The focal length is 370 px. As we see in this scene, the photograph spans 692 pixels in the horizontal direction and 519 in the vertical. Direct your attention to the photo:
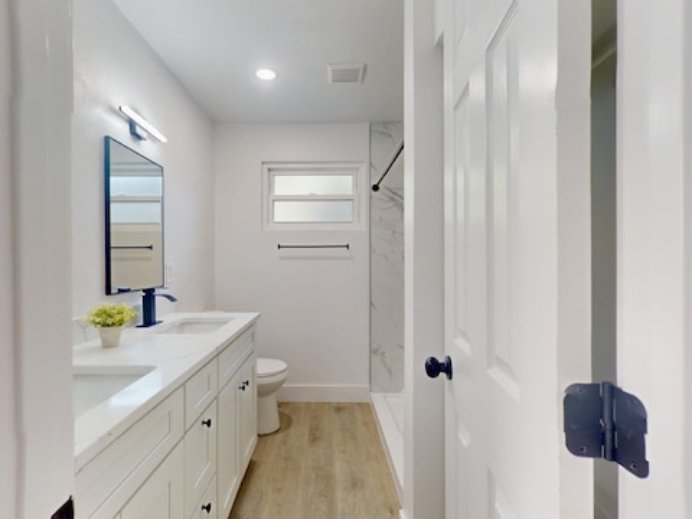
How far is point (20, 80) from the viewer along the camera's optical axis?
322mm

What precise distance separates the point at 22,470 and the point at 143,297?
1814mm

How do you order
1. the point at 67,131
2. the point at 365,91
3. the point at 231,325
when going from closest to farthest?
the point at 67,131 < the point at 231,325 < the point at 365,91

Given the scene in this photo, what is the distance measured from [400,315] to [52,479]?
3037 millimetres

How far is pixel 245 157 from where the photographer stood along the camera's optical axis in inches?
128

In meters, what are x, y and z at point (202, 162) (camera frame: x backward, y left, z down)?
(-2.95, 1.18, -0.80)

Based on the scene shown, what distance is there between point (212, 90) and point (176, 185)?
0.75m

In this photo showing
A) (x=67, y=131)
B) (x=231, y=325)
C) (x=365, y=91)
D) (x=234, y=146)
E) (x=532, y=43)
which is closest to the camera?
(x=67, y=131)

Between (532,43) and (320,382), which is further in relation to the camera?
(320,382)

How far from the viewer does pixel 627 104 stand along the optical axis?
0.45 meters

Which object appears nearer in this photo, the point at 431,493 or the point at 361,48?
the point at 431,493

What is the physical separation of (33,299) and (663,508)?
0.66 meters

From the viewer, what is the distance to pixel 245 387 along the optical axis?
6.83ft

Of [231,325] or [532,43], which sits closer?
[532,43]

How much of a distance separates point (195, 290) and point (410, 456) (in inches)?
79.3

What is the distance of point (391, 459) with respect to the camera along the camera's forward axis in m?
2.18

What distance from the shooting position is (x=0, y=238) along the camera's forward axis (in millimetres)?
313

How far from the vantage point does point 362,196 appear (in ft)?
10.9

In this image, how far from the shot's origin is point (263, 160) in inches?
128

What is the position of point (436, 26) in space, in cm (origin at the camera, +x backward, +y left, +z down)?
(-140, -33, -86)

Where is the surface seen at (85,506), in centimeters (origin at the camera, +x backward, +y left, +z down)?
(-70, 51, 49)

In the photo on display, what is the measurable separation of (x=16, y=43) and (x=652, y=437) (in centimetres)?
73

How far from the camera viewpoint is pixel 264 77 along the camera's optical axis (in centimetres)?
248
